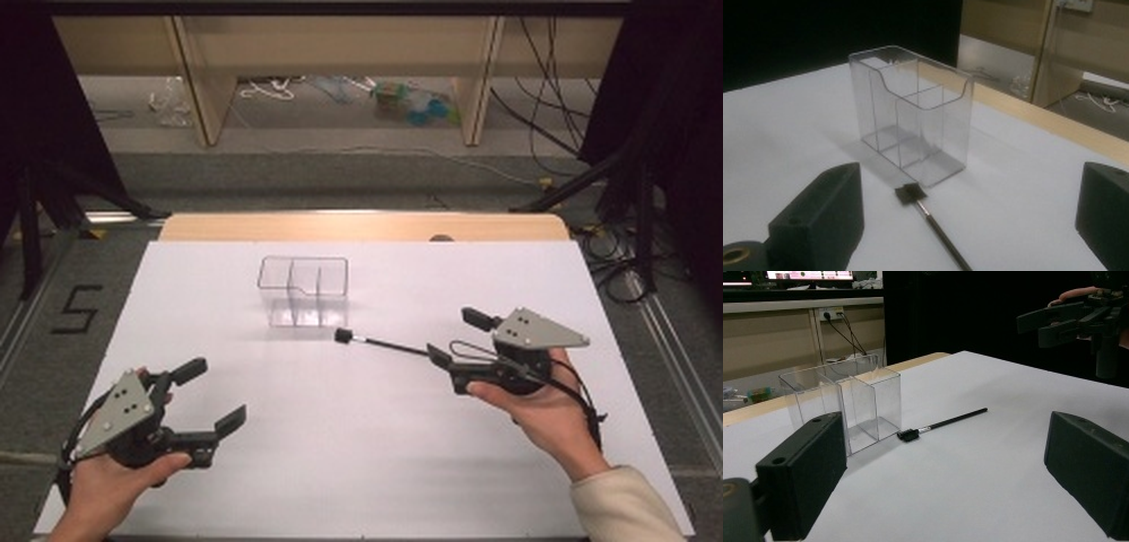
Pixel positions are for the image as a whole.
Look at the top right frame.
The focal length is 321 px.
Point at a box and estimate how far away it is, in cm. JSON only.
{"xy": [914, 117], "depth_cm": 27.2}
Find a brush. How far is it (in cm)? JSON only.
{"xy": [954, 255], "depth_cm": 24.6}
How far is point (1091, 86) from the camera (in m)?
2.172
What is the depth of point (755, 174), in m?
0.321
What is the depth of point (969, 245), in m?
0.258
